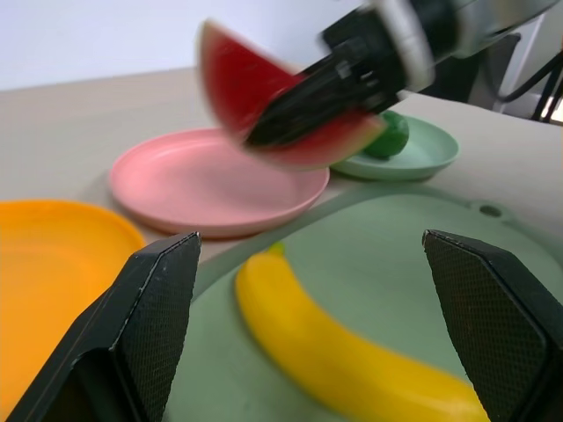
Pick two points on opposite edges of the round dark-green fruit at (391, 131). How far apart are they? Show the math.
Real size ≈ 5.6 cm
Endpoints: (375, 158), (402, 115)
Size in pixels = sqrt((402 - 375)^2 + (158 - 115)^2) = 51 px
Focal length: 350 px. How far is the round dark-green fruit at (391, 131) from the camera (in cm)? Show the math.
Distance = focal length * real size / size in pixels = 350 * 5.6 / 51 = 38.4 cm
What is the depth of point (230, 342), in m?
0.189
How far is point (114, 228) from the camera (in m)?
0.259
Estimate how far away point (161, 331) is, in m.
0.071
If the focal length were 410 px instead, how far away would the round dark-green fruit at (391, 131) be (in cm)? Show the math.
Distance = focal length * real size / size in pixels = 410 * 5.6 / 51 = 45.0 cm
